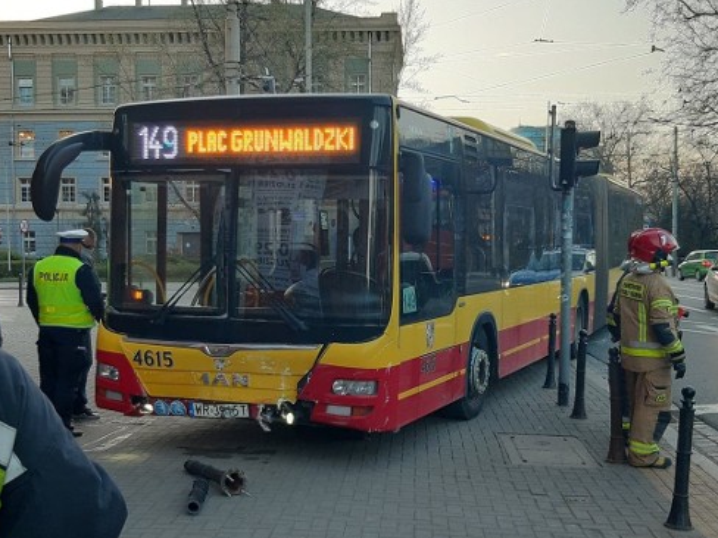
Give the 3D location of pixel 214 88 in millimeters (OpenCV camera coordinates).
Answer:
(-6391, -7946, 44016)

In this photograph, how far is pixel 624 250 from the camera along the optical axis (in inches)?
849

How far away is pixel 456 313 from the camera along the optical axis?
943 cm

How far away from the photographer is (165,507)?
22.4 ft

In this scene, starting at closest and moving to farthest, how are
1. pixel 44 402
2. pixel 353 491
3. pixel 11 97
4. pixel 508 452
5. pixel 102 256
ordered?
pixel 44 402 → pixel 353 491 → pixel 508 452 → pixel 102 256 → pixel 11 97

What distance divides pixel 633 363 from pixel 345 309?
94.3 inches

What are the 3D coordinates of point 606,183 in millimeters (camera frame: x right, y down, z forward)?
(5116, -1773, 20324)

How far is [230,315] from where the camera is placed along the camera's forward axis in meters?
8.11

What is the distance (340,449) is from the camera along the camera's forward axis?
8802 millimetres

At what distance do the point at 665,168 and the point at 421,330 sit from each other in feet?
222

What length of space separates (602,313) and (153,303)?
1396 centimetres

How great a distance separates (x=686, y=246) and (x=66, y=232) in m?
70.1

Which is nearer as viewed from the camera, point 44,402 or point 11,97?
point 44,402

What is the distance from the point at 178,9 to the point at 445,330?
2266 inches

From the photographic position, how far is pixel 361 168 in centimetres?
791

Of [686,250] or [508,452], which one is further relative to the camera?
[686,250]

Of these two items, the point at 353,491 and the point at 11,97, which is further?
the point at 11,97

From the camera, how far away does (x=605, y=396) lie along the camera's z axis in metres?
12.3

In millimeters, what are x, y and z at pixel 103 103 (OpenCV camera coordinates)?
(-16650, -10783, 65182)

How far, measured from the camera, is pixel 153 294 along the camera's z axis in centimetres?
845

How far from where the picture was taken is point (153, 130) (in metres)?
8.45

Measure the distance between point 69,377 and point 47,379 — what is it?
0.74 ft

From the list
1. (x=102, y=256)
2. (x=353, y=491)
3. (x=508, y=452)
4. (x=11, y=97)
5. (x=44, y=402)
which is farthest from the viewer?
(x=11, y=97)
